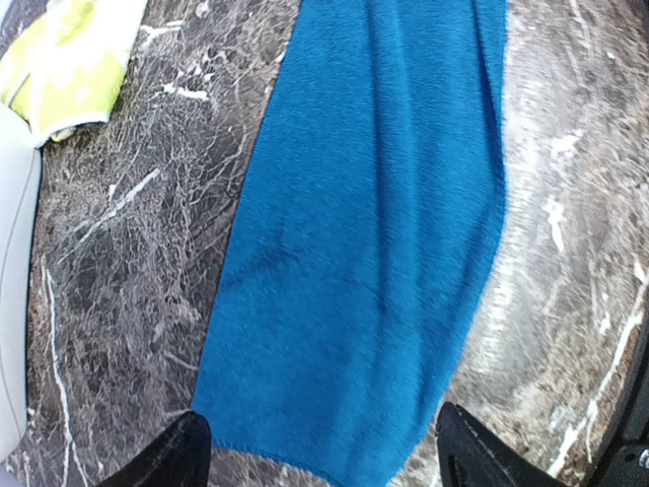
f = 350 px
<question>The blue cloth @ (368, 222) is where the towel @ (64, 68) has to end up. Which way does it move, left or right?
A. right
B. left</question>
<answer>A</answer>
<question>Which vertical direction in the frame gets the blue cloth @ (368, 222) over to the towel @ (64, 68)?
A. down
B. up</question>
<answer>B</answer>
